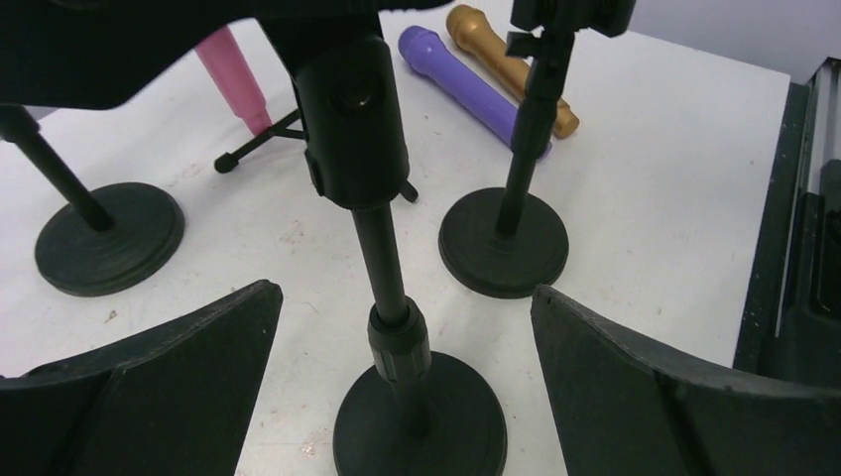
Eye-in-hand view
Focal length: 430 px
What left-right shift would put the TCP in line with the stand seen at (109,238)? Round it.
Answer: 25 centimeters to the left
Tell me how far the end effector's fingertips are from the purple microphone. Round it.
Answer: 42 centimeters
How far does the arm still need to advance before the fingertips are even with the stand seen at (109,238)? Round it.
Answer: 14 centimeters
